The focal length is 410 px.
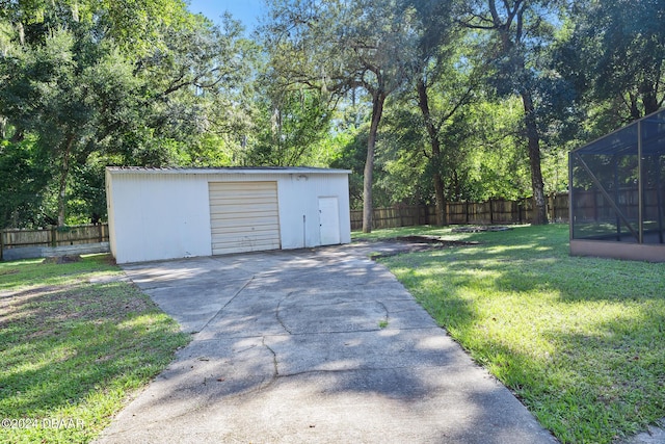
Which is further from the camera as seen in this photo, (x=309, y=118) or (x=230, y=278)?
(x=309, y=118)

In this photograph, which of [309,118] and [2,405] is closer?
[2,405]

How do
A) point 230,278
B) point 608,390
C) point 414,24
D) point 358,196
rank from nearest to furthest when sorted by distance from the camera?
1. point 608,390
2. point 230,278
3. point 414,24
4. point 358,196

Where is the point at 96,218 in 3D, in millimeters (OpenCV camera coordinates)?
(-11385, -150, 19719)

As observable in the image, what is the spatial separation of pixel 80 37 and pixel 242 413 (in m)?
16.4

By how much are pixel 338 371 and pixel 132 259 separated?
32.1ft

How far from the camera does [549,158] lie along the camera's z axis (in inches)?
914

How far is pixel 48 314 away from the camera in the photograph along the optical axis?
553 cm

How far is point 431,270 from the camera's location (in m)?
7.54

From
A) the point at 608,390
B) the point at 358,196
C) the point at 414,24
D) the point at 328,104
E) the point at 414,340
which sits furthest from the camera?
the point at 358,196

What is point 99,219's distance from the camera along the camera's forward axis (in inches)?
777

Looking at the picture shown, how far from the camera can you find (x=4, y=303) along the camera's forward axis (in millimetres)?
6418

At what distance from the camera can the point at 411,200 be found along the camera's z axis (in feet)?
84.7

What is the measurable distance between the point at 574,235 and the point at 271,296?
6729mm

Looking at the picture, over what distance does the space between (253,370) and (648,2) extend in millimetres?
12919

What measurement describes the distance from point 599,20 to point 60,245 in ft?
66.0

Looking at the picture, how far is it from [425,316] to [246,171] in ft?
29.9

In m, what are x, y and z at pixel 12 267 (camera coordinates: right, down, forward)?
(-9.47, 1.36, 12.14)

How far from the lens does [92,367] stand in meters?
3.53

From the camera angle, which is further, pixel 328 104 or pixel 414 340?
pixel 328 104

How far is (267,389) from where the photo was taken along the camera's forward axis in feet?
9.96

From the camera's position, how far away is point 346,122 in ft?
84.4

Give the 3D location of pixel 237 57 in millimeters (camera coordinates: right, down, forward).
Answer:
(-4474, -7725, 19266)
